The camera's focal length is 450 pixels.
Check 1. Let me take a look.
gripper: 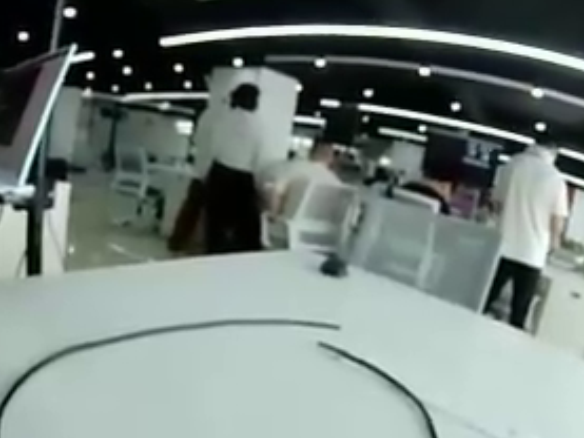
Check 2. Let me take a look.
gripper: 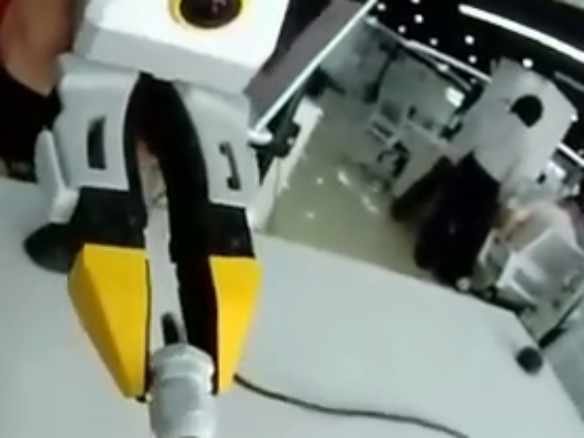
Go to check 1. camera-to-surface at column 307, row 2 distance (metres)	4.08
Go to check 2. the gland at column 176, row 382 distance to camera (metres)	0.12
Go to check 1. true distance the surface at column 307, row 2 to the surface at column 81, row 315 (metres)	4.23
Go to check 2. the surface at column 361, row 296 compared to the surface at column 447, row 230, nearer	surface at column 361, row 296
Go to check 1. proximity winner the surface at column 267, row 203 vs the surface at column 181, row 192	surface at column 267, row 203
